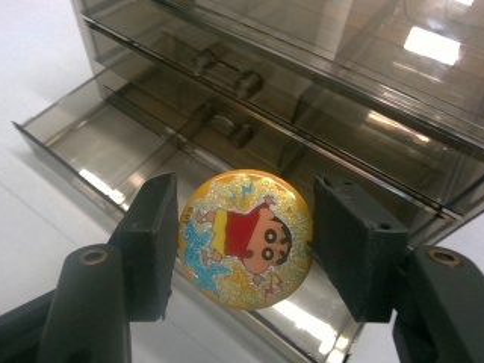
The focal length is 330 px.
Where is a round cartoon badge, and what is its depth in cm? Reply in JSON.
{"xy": [245, 221], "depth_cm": 8.7}
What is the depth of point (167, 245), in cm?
8.2
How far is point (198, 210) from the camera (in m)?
0.089
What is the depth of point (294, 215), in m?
0.088
